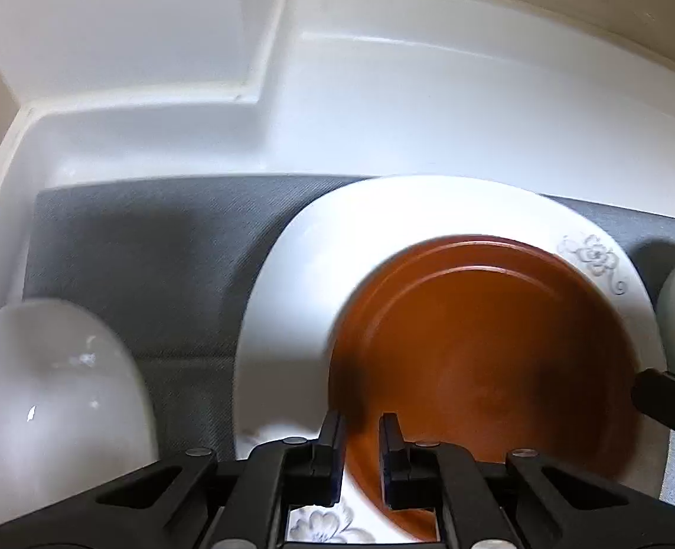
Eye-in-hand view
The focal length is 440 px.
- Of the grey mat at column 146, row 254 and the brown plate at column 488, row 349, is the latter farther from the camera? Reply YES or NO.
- NO
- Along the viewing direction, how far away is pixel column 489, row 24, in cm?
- I'd estimate 31.2 centimeters.
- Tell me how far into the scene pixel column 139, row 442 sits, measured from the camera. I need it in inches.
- Looks like 7.2 inches.
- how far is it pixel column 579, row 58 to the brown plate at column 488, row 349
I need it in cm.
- 31.0 centimeters
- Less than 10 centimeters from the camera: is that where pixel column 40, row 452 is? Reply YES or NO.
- NO
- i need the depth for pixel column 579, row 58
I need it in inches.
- Looks like 12.7 inches.
